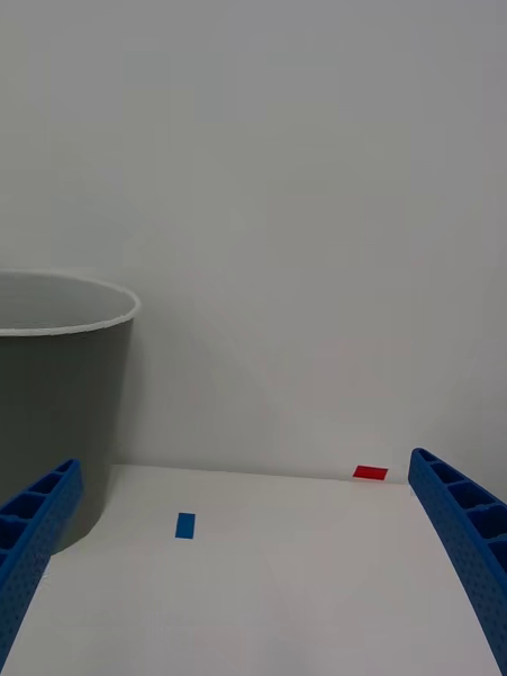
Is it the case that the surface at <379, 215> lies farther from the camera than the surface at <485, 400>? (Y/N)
N
